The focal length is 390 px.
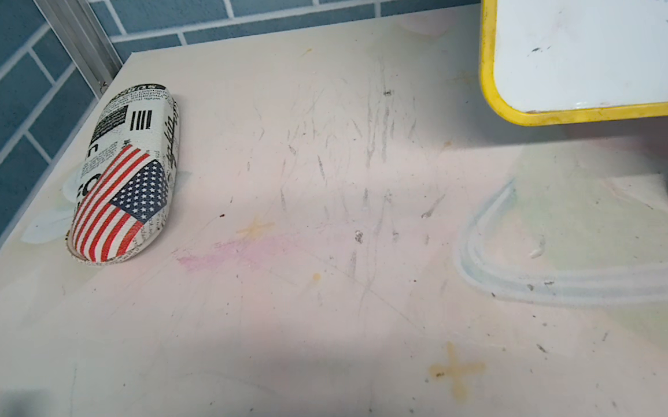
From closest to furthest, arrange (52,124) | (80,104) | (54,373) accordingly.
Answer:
(54,373) < (52,124) < (80,104)

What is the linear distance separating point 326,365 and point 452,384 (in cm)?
5.6

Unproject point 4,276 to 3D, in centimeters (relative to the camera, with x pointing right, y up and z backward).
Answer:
(-20.9, -4.0, -24.5)

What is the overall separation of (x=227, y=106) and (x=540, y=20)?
9.41 inches

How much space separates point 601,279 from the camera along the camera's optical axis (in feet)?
0.61

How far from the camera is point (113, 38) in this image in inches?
17.39

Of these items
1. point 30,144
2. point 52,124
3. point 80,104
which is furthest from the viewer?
point 80,104

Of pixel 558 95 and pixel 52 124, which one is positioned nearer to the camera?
pixel 558 95

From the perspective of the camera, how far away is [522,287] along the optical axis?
0.617 feet

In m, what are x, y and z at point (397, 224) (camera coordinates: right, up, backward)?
(0.036, -0.009, -0.223)

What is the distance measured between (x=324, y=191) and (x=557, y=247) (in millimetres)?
133

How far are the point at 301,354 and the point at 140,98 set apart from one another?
21.9 centimetres

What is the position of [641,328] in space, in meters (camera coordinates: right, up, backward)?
(0.133, -0.049, -0.169)

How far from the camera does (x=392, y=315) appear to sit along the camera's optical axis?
0.621 feet

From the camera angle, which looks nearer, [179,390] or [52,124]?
[179,390]

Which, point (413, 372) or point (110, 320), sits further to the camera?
point (110, 320)

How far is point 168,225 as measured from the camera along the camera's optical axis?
0.25 m

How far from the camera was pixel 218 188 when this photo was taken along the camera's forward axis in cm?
26.5

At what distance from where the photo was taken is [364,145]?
0.883ft

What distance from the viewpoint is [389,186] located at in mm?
242

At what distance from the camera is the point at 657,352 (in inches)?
6.36

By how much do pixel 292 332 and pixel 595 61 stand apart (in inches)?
7.05
